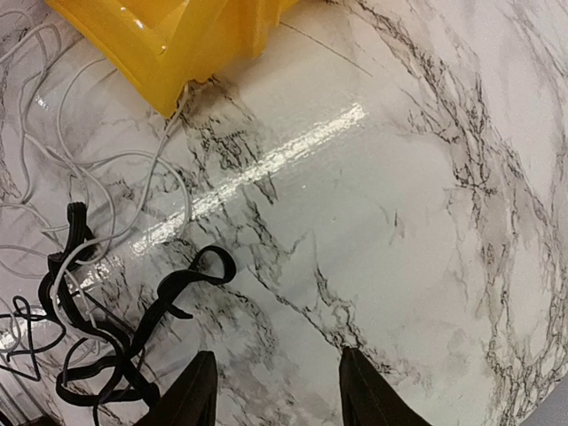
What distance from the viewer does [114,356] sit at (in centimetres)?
13.4

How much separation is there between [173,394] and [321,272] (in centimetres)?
10.0

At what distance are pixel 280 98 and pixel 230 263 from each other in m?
0.09

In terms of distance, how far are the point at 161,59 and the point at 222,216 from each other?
78 millimetres

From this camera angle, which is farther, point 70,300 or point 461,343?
point 461,343

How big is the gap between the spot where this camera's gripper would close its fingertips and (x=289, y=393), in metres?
0.08

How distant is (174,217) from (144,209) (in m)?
0.02

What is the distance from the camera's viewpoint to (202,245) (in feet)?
0.48

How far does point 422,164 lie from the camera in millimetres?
154

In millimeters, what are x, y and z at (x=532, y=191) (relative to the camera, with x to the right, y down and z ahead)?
(178, -14, 162)

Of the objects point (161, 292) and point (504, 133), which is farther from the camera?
point (504, 133)

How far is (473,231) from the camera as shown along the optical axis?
0.519 feet

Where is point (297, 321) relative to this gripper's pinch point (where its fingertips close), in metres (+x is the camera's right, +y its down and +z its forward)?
(0.010, 0.006, 0.058)

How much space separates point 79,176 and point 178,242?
0.07 m

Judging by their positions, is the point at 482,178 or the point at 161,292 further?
the point at 482,178

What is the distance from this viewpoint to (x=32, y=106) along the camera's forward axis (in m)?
0.14

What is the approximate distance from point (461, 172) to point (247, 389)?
17.4 cm

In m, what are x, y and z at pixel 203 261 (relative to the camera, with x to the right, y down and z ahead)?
(-0.036, 0.025, 0.147)

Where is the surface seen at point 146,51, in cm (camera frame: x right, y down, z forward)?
(-5.0, -6.1, 9.9)

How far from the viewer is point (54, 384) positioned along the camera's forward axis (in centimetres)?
14.2

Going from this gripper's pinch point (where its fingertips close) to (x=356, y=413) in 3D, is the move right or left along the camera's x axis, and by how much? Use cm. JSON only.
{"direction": "right", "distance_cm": 2.3}

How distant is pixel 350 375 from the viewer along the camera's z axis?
0.08m

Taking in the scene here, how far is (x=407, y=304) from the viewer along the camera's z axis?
15.6cm

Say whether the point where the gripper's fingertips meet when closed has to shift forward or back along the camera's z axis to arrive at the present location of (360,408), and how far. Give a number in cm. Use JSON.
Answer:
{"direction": "back", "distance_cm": 2.3}

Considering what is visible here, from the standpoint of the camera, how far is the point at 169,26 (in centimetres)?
13.8
